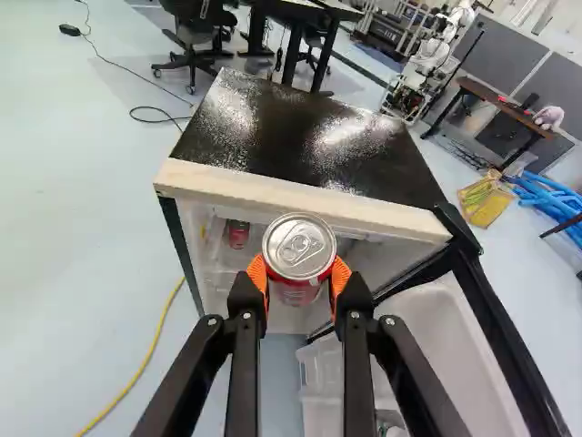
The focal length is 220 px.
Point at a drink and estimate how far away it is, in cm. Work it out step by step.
Position in the image: (297, 240)
Opposite edges: (265, 259), (334, 259)
Apparent span = 334 - 265 = 69 px
Actual span ≈ 5.7 cm
Distance from the camera = focal length × actual span / apparent span = 220 × 5.7 / 69 = 18.2 cm
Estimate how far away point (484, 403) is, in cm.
26.2
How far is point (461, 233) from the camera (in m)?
0.338
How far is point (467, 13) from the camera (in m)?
1.955
